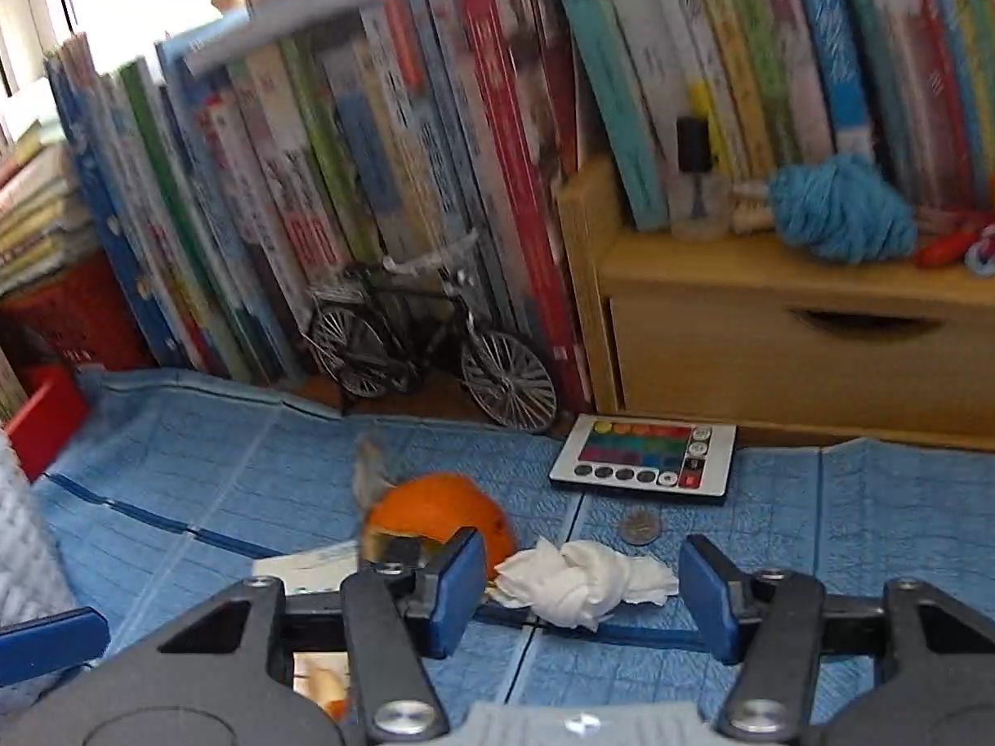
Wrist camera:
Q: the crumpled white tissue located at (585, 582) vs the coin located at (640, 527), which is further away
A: the coin
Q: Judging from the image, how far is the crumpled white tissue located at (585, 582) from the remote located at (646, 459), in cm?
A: 8.3 centimeters
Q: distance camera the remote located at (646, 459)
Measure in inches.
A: 11.6 inches
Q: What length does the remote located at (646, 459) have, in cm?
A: 8.5 centimeters
